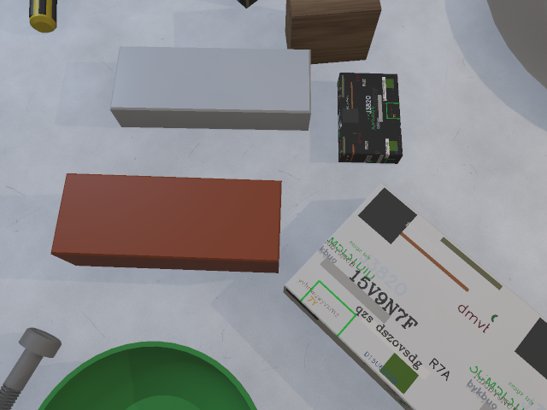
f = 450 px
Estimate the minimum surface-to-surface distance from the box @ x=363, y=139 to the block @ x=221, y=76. 2.2 centimetres
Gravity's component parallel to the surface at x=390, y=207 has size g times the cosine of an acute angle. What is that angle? 90°
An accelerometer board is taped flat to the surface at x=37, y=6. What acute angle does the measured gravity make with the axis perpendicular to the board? 7°
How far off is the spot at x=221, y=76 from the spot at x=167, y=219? 11.4 centimetres
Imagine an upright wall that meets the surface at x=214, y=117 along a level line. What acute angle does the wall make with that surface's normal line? 90°
